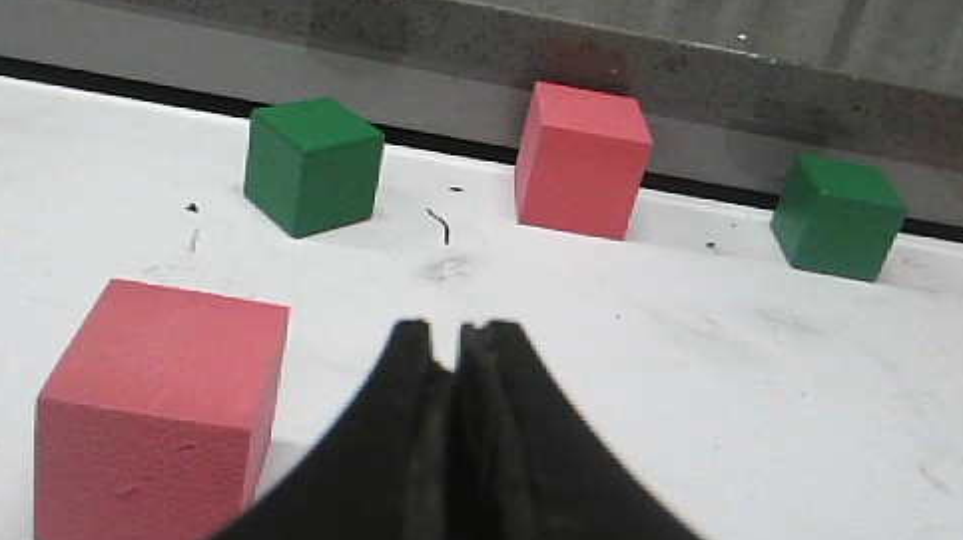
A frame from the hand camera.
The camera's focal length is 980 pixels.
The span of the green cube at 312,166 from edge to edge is 6.6 cm.
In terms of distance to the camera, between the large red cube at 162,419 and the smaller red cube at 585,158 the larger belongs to the smaller red cube.
